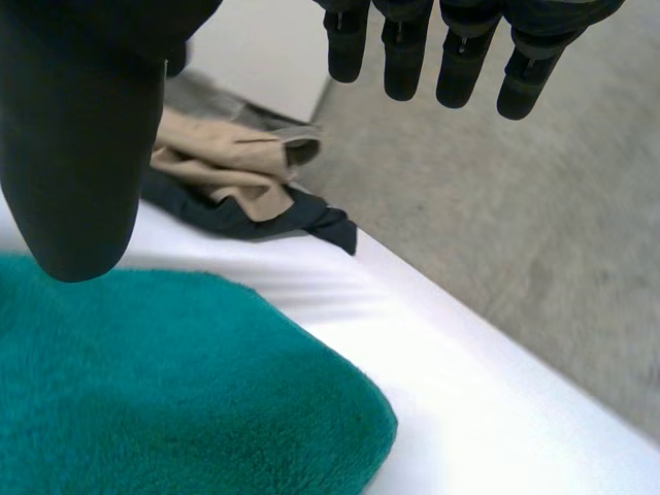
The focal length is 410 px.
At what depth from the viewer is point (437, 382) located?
1.284ft

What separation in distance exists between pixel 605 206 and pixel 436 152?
286mm

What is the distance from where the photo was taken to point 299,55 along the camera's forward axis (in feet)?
2.820

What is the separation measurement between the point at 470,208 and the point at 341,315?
37.2 centimetres

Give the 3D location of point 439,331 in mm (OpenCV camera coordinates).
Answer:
(145, 112, 519)

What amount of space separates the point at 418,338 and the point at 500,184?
0.336m

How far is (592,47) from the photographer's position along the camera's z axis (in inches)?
23.09

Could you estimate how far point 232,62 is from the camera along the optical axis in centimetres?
79.7

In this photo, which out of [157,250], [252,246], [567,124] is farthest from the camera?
[567,124]

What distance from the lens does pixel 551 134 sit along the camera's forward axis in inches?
24.24

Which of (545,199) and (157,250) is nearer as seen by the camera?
(157,250)

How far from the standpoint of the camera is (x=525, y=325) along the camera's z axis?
622 millimetres

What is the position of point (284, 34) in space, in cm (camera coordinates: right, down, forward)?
(-8.6, -42.5, 82.0)

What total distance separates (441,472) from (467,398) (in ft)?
0.406

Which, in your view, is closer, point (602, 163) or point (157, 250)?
point (157, 250)

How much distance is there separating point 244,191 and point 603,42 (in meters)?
0.553

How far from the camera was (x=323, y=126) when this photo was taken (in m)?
0.940

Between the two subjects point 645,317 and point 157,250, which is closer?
point 157,250

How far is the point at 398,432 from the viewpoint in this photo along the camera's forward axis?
0.976 feet

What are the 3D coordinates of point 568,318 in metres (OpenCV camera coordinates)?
(0.351, 0.107, 0.583)

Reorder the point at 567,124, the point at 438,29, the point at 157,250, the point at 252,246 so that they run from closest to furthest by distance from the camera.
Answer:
the point at 157,250 < the point at 252,246 < the point at 567,124 < the point at 438,29

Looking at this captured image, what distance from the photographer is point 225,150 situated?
1.497 ft

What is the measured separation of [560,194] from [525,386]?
0.964 feet
